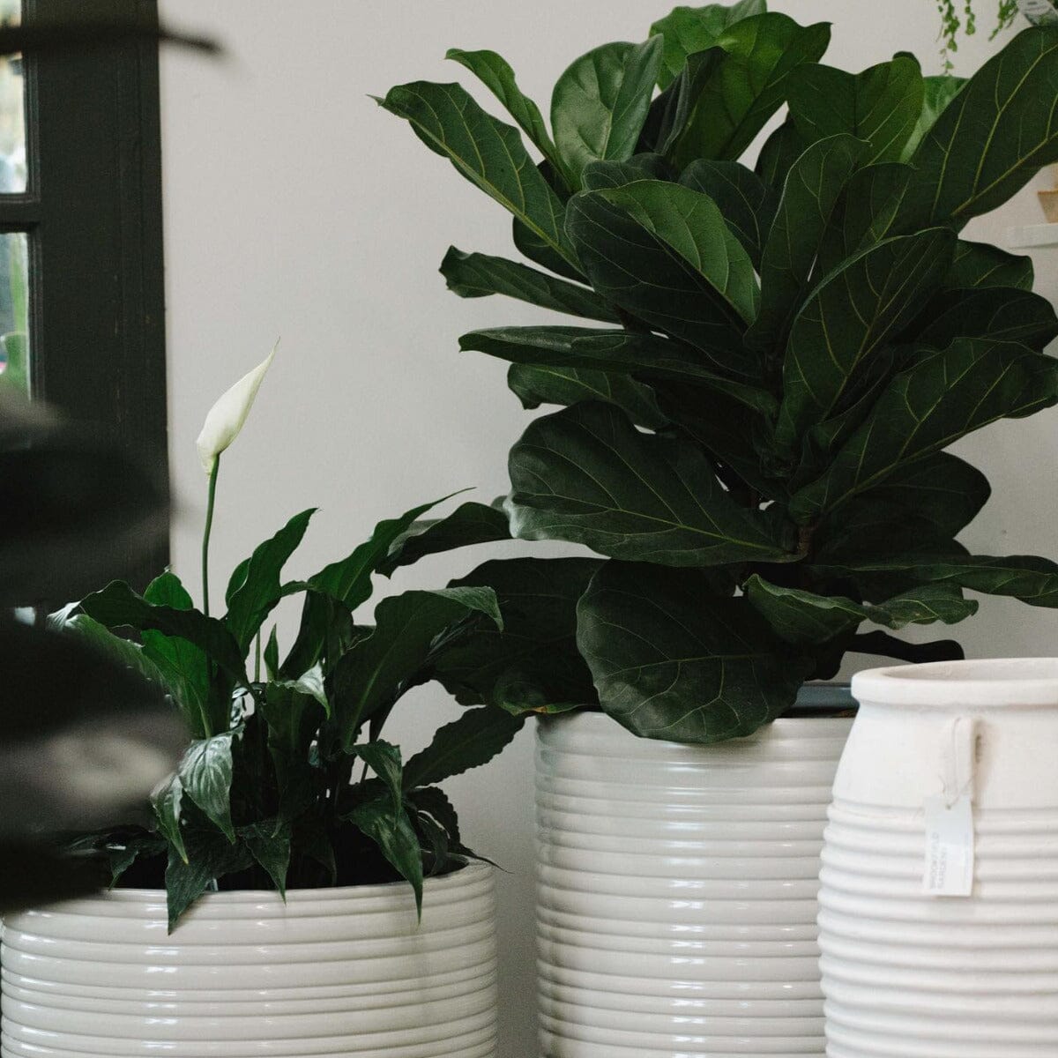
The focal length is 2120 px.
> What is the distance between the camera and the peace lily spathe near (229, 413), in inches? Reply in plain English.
The z-distance from the camera to the peace lily spathe near (229, 413) is 70.4 inches.
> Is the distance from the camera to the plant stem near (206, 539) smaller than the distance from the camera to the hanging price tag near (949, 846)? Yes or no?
No
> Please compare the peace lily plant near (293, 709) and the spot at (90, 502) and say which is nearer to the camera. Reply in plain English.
Looking at the peace lily plant near (293, 709) and the spot at (90, 502), what sits nearer the lens is the peace lily plant near (293, 709).
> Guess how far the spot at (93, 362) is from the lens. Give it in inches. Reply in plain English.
In this image, the depth of the spot at (93, 362) is roughly 87.7 inches.
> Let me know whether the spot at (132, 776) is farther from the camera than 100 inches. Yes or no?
No
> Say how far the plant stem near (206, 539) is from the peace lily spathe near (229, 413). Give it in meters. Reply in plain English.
In the real scene, the plant stem near (206, 539) and the peace lily spathe near (229, 413) are separated by 0.107 meters, point to point.
